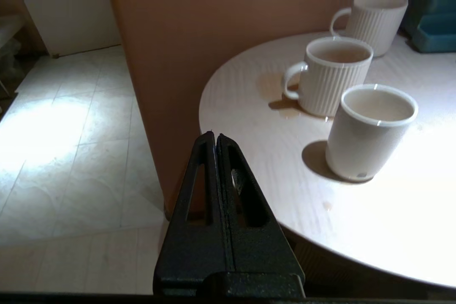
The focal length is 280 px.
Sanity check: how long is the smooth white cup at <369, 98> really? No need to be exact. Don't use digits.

Five inches.

